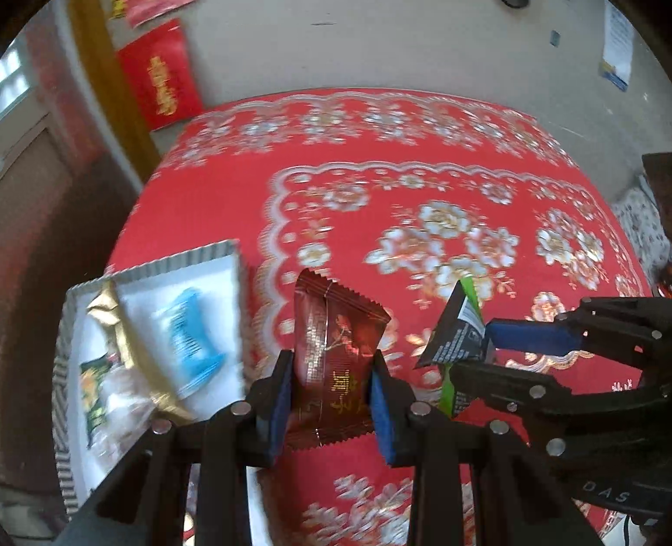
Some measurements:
### Which of these is closer to the viewer: the white tray at pixel (168, 267) or the gold packet at pixel (125, 333)?
Going with the gold packet.

### Which of these is closer to the viewer: the red floral tablecloth at pixel (420, 198) or the dark red snack packet at pixel (333, 337)?
Going with the dark red snack packet.

### Which of these is closer to the viewer: the spot at (429, 314) or the spot at (319, 236)?
Going with the spot at (429, 314).

### Which of these is closer to the viewer: the spot at (310, 74) or the spot at (400, 249)?
Going with the spot at (400, 249).

